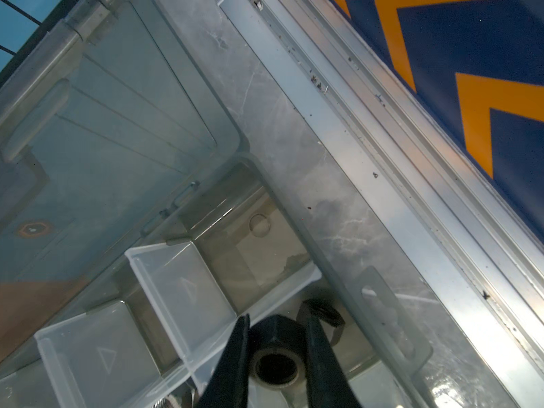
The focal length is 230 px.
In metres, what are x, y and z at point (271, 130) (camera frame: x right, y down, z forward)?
(0.000, -0.049, 0.160)

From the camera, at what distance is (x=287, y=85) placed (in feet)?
0.569

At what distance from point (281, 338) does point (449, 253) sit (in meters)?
0.135

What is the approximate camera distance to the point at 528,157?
128mm

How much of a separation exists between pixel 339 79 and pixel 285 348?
0.173m

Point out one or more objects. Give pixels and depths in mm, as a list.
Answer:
- black hex nut (277,339): 76 mm
- metal rail (400,198): 155 mm

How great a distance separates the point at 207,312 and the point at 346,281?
0.284 ft

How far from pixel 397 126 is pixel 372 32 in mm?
74

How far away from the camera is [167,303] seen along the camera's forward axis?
4.55 inches

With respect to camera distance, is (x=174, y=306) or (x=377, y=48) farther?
(x=377, y=48)

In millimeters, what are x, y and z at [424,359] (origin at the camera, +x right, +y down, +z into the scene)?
(89, 85, 133)

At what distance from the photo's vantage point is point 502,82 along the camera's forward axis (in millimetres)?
115

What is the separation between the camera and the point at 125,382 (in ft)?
0.494

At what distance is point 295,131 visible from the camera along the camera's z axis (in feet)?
0.510

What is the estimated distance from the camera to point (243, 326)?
84 mm

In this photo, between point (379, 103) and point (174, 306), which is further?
point (379, 103)

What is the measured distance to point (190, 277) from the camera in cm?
14.3

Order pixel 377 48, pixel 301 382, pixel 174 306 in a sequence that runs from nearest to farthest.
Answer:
pixel 301 382
pixel 174 306
pixel 377 48
